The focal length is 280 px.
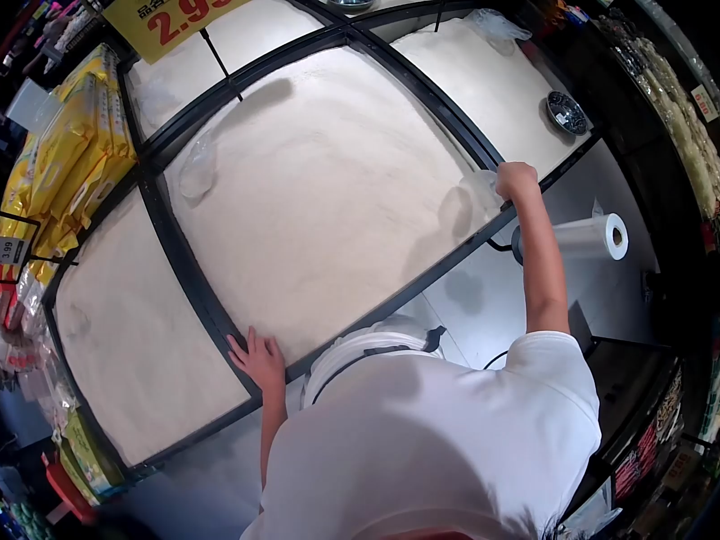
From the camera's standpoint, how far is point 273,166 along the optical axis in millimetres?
682

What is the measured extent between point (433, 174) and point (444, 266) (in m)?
0.263

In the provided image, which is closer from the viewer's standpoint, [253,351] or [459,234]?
[253,351]

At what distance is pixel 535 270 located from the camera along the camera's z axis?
14.16 inches

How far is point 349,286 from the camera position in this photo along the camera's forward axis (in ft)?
2.208

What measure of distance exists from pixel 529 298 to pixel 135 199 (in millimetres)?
1097

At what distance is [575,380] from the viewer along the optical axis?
0.534ft

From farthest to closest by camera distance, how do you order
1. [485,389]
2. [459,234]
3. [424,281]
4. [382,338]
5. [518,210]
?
[459,234], [424,281], [382,338], [518,210], [485,389]

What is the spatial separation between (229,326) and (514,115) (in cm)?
122.2

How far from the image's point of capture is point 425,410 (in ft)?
0.670

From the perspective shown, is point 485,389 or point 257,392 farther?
point 257,392

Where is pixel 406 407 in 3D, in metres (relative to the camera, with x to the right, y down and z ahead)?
(0.041, 0.117, 0.214)

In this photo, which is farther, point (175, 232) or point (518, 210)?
point (175, 232)

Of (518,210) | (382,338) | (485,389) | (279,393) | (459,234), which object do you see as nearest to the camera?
(485,389)

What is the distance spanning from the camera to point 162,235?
0.612 metres

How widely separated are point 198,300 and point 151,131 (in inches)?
27.68

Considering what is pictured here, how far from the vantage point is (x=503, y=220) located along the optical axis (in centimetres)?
63.0

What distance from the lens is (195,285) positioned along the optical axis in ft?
1.990

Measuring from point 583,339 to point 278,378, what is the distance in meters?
2.437

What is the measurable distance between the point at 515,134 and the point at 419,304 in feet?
3.217

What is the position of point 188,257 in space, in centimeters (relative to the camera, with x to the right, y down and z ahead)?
(-44.1, -3.6, 61.6)

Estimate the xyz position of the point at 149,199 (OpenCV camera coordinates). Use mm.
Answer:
(-607, -214, 617)

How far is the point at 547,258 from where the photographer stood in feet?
1.144
